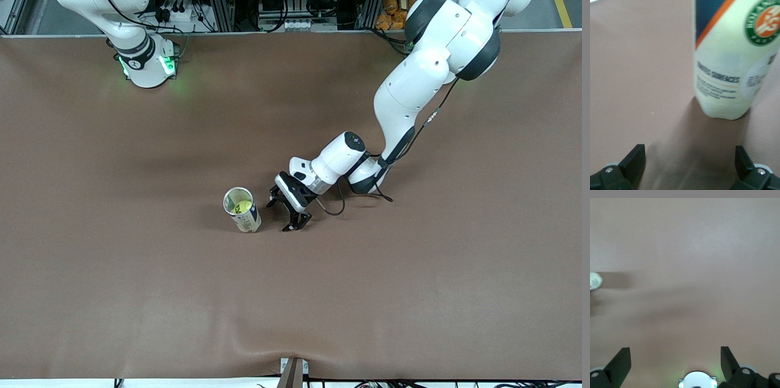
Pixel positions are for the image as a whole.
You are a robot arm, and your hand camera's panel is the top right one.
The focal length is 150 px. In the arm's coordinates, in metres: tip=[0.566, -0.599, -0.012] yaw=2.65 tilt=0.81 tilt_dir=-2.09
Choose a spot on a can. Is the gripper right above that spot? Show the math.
Can: at (734, 59)
Where the gripper would land: (690, 154)
Offset right in the image ≈ 0.034 m
Offset up in the image ≈ 0.031 m
Image right, in the arm's axes = (cos(yaw), sin(yaw)) = (cos(2.65), sin(2.65)) = (-0.882, 0.472)
Image up, in the arm's axes = (-sin(yaw), cos(yaw)) = (-0.472, -0.882)
Move = offset right · image right + offset up · image up = 0.034 · (-0.882, 0.472) + 0.031 · (-0.472, -0.882) = (-0.045, -0.011) m
Target = tip + move = (0.566, -0.599) + (-0.045, -0.011) = (0.521, -0.610) m
Length of the move = √((-0.045)² + (-0.011)²) = 0.046 m
Lined up (within 0.02 m)? 0.046 ≥ 0.02, so no
